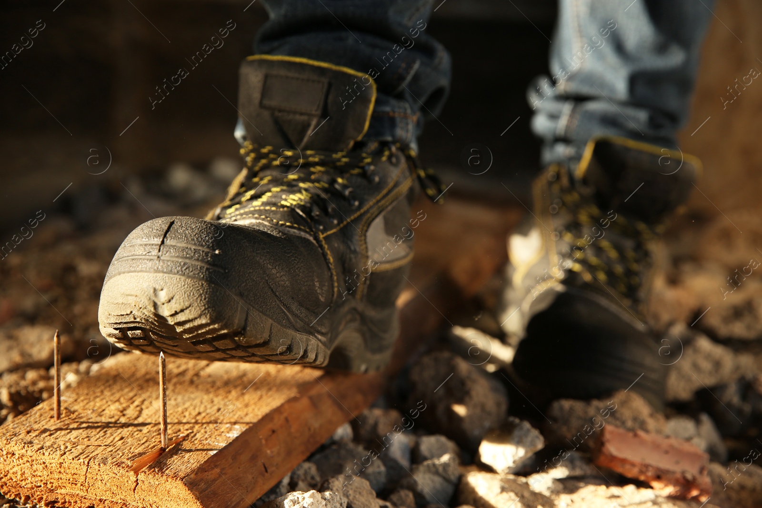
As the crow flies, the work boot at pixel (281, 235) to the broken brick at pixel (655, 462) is 295 mm.
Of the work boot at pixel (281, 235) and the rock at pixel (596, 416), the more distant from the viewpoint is the rock.
